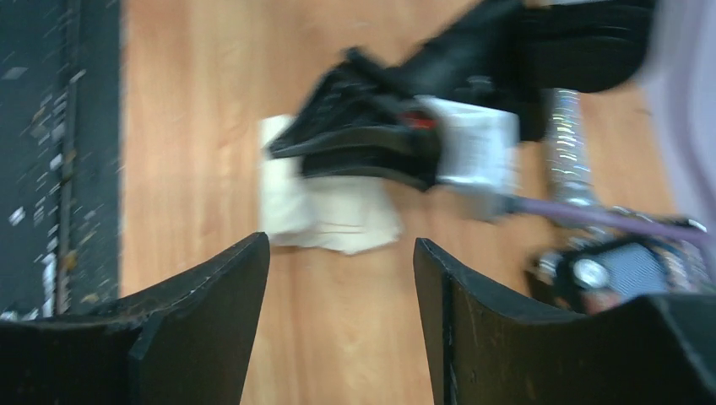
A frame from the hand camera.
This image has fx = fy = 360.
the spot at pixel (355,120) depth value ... 25 centimeters
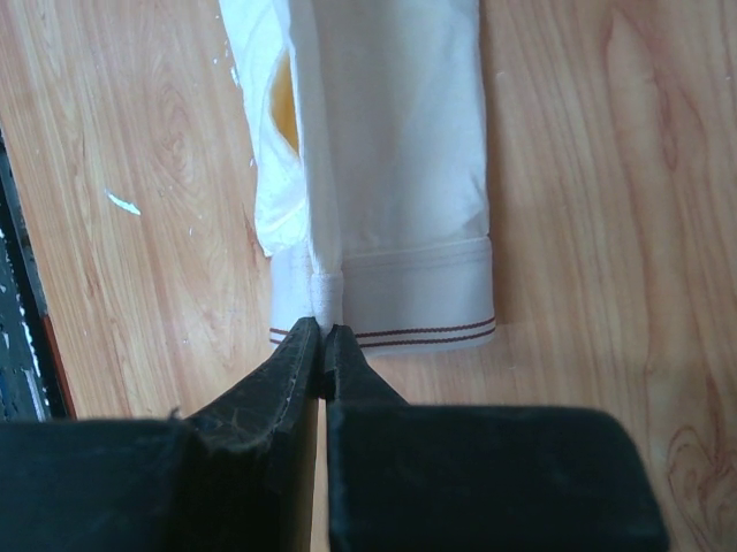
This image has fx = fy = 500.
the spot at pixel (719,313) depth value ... 15 centimeters
